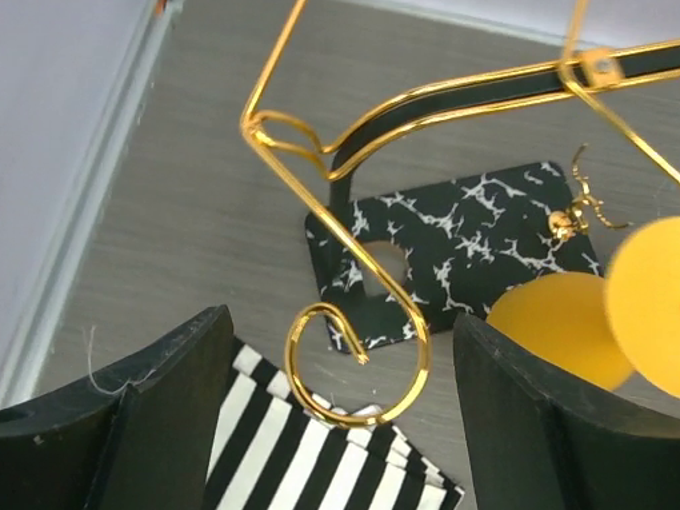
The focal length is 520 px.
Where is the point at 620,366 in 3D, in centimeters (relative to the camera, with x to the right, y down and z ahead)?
(14.8, 5.9, 27.1)

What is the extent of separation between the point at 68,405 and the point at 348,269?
403mm

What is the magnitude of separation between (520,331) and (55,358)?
1.304ft

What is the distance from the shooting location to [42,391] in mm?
457

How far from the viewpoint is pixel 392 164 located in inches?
20.97

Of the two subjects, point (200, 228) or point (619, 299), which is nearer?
point (619, 299)

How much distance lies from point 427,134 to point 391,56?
0.330 ft

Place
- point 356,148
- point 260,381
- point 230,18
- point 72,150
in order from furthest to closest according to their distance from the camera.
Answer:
point 230,18 > point 72,150 > point 260,381 > point 356,148

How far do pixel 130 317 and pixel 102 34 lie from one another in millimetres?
296

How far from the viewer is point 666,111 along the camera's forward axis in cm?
56.3

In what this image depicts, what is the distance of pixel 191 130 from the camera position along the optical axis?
53.7cm

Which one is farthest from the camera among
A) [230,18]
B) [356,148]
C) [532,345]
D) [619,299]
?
[230,18]

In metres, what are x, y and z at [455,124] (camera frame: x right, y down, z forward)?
(0.121, -0.136, 0.549)

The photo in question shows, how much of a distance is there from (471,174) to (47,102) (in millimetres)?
410

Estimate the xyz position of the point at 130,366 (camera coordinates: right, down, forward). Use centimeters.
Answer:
(-4.0, 2.1, 9.9)

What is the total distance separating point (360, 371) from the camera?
47.1 centimetres

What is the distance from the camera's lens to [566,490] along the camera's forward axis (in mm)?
73

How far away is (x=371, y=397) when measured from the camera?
46.5 cm

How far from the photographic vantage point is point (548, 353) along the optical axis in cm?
28.6

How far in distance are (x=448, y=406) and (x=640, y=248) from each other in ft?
0.960

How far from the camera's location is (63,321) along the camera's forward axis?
477 mm

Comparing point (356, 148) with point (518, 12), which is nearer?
point (356, 148)
